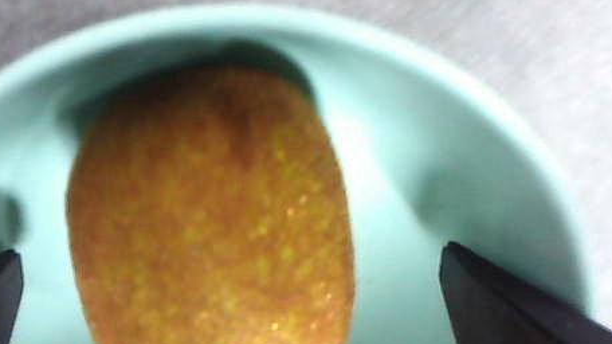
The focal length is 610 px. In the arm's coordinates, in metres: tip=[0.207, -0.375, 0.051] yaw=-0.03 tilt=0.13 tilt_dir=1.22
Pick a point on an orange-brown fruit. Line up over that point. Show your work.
Orange-brown fruit: pixel (210, 237)
Going straight down, the gripper lands at: (239, 262)
Error right in the image ≈ -0.005 m
Error up in the image ≈ 0.014 m
Image right, in the arm's axes = (cos(yaw), sin(yaw)) = (cos(-0.03), sin(-0.03)) = (1.000, -0.030)
Image up, in the arm's axes = (-sin(yaw), cos(yaw)) = (0.030, 1.000)
Move = error right * image right + error up * image up = -0.005 * (1.000, -0.030) + 0.014 * (0.030, 1.000) = (-0.005, 0.014) m
New position = tip + move = (0.207, -0.375) + (-0.005, 0.014) = (0.202, -0.361) m
Distance to move = sqrt((-0.005)^2 + 0.014^2) = 0.015 m
Lined up already (within 0.02 m)? 0.015 < 0.02, so yes
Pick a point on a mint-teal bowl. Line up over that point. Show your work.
Mint-teal bowl: pixel (466, 101)
Going straight down, the gripper lands at: (239, 262)
Error right in the image ≈ 0.045 m
Error up in the image ≈ 0.032 m
Image right, in the arm's axes = (cos(yaw), sin(yaw)) = (cos(-0.03), sin(-0.03)) = (1.000, -0.030)
Image up, in the arm's axes = (-sin(yaw), cos(yaw)) = (0.030, 1.000)
Move = error right * image right + error up * image up = 0.045 * (1.000, -0.030) + 0.032 * (0.030, 1.000) = (0.046, 0.031) m
New position = tip + move = (0.207, -0.375) + (0.046, 0.031) = (0.253, -0.344) m
Distance to move = sqrt(0.046^2 + 0.031^2) = 0.055 m
Lined up already (within 0.02 m)? 0.055 >= 0.02, so no
